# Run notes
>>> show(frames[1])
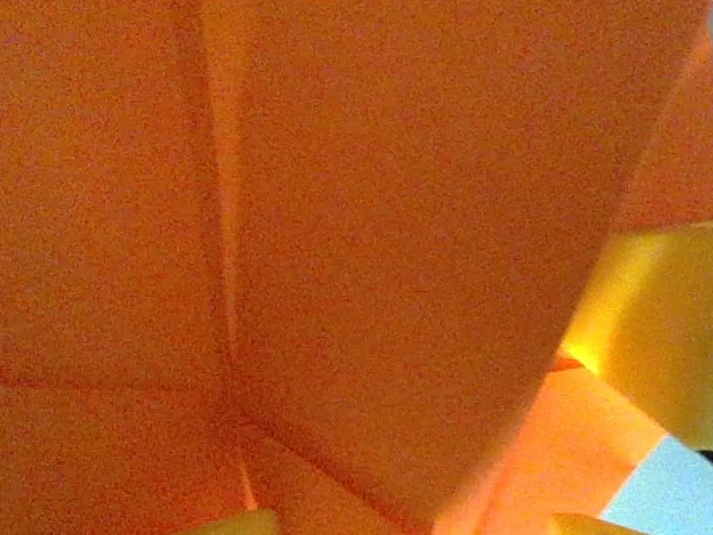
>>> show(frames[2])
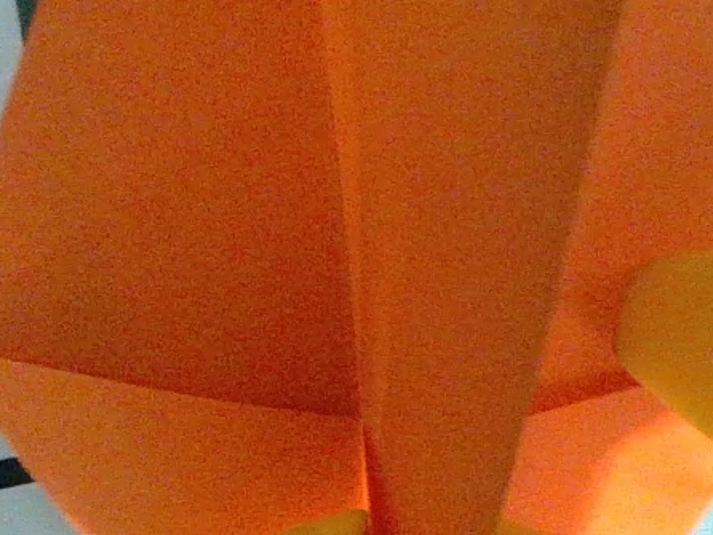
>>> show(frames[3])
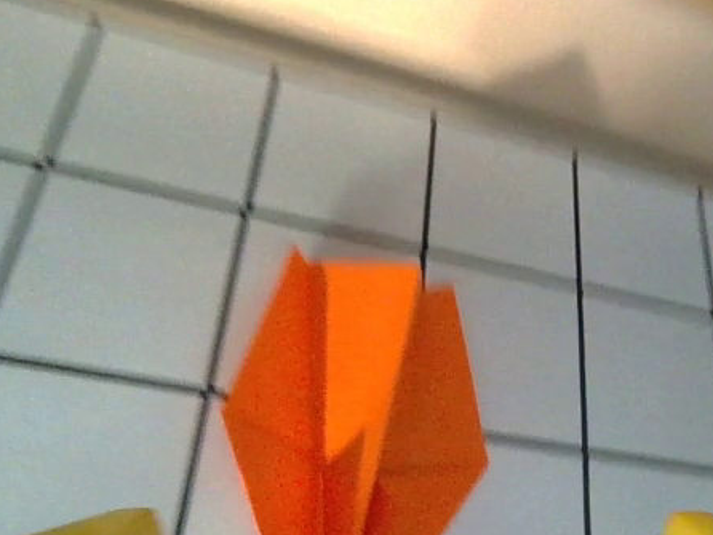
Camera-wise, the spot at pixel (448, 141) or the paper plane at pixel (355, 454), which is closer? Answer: the paper plane at pixel (355, 454)
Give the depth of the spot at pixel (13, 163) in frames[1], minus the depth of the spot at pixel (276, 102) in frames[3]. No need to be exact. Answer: -12 in
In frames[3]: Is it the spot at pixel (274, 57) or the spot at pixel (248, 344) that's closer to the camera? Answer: the spot at pixel (248, 344)
